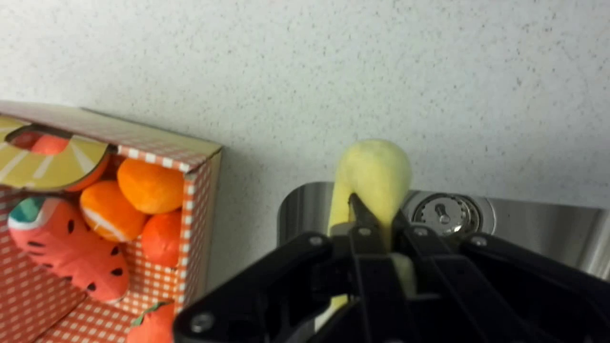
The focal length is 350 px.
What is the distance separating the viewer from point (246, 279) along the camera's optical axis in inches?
3.97

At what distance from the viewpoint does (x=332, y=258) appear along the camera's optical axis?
0.121m

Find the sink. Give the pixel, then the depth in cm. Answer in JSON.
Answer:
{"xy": [528, 231], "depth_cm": 28.9}

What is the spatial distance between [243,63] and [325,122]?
8.1 cm

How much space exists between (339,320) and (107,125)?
235 mm

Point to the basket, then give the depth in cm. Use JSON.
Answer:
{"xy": [196, 223], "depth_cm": 23.5}

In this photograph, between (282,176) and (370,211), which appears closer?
(370,211)

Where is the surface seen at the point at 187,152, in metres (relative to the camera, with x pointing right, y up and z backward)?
(-0.080, 0.014, -0.235)

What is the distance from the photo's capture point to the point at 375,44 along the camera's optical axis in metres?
0.256

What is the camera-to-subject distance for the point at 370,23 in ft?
0.828

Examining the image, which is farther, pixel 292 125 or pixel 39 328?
pixel 39 328

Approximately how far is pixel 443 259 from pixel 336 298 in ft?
0.143

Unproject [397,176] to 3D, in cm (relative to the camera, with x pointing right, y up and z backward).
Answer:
(4.3, -0.2, -16.3)

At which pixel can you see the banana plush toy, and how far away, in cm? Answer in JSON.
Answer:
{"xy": [375, 172], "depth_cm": 16.4}

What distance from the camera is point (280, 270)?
104 mm

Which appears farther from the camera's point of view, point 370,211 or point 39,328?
point 39,328

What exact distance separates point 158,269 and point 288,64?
246 millimetres

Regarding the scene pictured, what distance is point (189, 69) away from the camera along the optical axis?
0.948 ft

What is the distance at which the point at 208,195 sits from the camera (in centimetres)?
26.4

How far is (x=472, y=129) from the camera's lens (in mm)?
258
